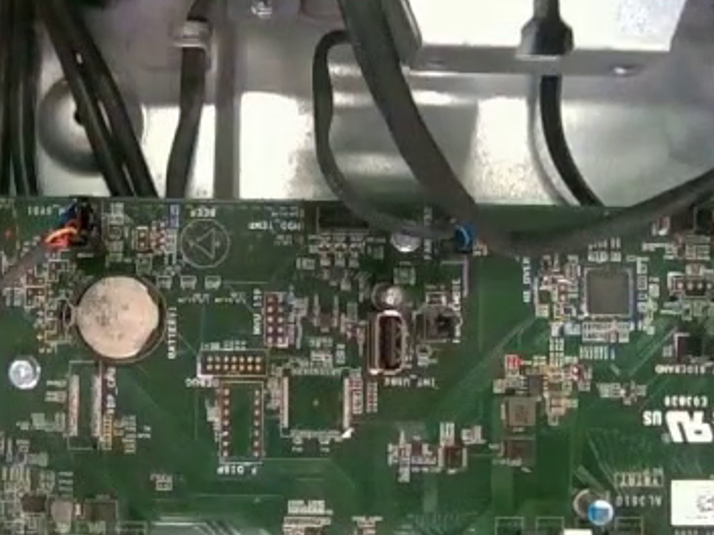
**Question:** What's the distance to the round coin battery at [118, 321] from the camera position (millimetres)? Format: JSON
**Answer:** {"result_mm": 192}

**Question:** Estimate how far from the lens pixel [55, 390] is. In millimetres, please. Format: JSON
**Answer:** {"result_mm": 194}

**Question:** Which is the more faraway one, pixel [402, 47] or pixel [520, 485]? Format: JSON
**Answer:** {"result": "pixel [520, 485]"}

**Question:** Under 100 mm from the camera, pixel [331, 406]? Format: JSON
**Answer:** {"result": false}

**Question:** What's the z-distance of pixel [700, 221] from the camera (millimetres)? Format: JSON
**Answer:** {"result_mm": 204}

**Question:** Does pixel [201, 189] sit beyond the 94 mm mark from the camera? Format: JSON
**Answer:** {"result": true}

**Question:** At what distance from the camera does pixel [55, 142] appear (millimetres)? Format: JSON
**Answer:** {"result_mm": 215}

